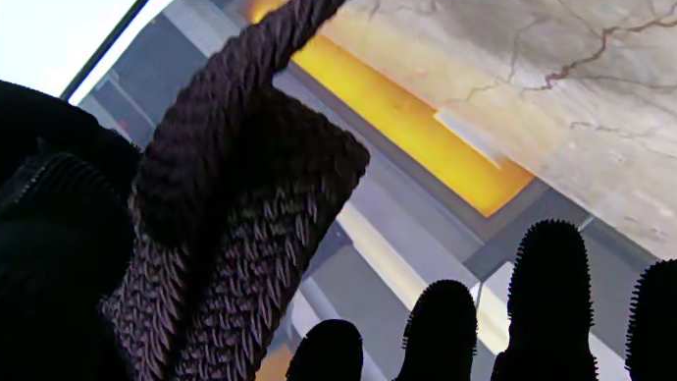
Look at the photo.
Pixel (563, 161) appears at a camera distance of 40.8 cm.
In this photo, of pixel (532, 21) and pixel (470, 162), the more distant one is pixel (470, 162).
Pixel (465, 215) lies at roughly 53.6 cm from the camera.
